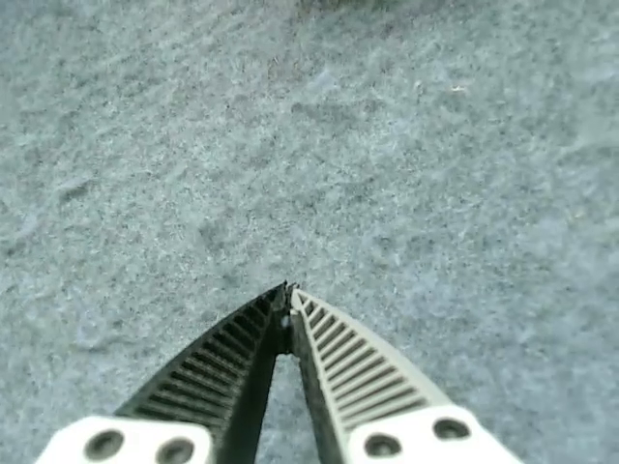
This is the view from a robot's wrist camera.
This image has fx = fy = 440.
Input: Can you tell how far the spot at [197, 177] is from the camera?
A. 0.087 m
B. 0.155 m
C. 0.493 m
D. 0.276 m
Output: B
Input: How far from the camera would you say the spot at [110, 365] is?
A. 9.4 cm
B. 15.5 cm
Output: B
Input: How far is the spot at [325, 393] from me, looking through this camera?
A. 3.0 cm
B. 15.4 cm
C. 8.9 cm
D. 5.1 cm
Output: C
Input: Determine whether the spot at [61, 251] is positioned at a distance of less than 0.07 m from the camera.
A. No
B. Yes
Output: A
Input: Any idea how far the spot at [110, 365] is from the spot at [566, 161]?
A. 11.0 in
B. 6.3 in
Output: B
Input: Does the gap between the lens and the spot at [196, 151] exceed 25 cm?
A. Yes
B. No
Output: B
